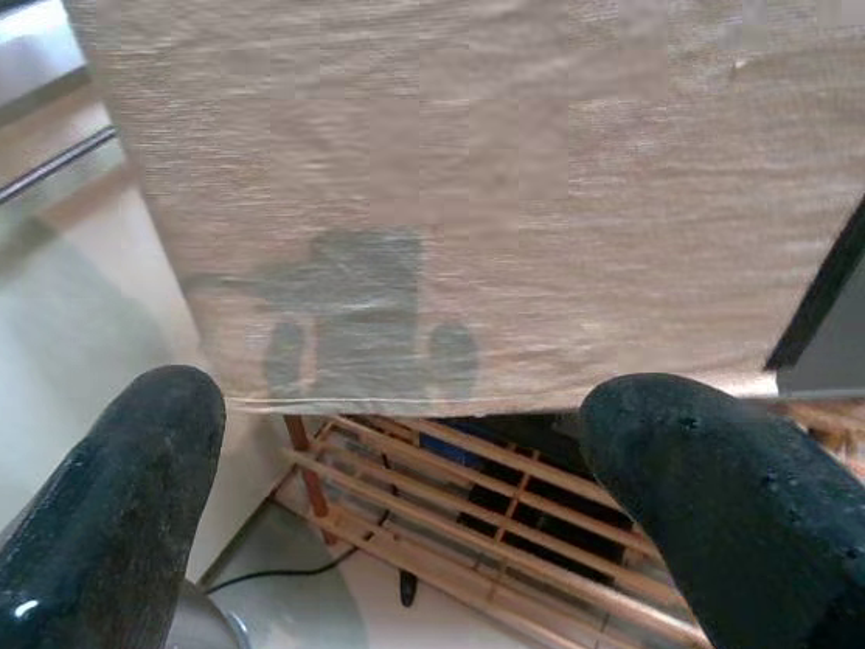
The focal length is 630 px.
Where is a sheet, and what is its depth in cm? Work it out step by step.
Position in the image: (494, 156)
Edge pixels: (149, 208), (856, 208)
Size in pixels = 856 - 149 = 707 px
Physical size: about 30.0 cm
Depth = focal length * physical size / size in pixels = 630 * 30.0 / 707 = 26.7 cm
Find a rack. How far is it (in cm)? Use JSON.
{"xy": [527, 542], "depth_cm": 78.0}
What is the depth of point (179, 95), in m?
0.253
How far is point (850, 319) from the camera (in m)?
0.293
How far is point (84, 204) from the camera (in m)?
0.521
